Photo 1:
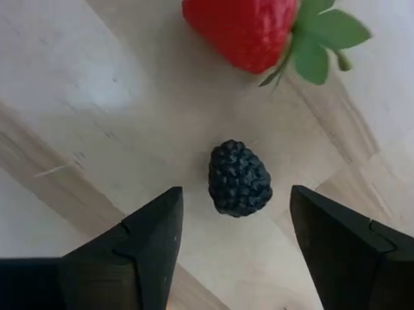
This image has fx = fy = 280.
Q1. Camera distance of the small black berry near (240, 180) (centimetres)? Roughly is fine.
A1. 10

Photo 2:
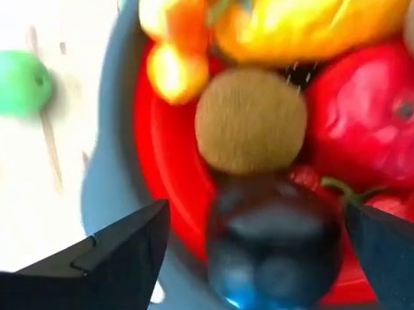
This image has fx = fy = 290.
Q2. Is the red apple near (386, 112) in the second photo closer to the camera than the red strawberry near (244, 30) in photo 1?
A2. nope

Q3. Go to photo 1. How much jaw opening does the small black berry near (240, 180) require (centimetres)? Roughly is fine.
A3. 2

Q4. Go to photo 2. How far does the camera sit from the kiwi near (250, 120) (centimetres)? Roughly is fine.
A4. 13

